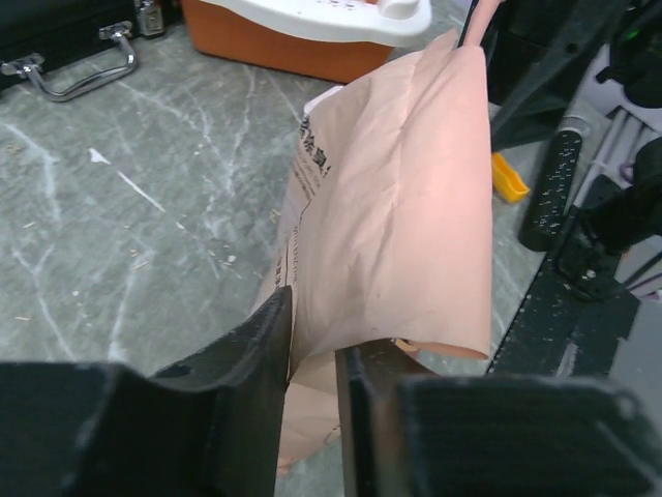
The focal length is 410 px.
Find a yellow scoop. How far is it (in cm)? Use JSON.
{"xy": [507, 180], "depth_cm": 47.7}
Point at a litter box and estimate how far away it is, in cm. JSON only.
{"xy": [334, 40], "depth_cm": 40.1}
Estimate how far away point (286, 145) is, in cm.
44.6
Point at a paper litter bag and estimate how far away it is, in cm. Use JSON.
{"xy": [385, 256], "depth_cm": 11.8}
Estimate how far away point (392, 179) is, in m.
0.13
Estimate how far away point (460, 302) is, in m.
0.11
